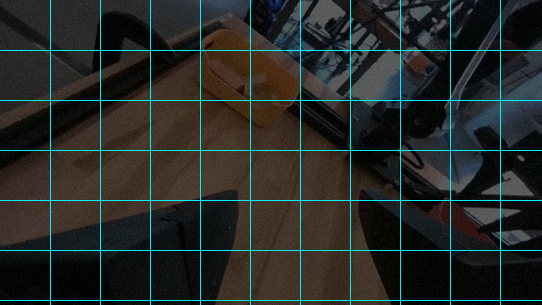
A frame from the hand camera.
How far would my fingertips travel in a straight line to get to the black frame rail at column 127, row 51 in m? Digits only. 0.381
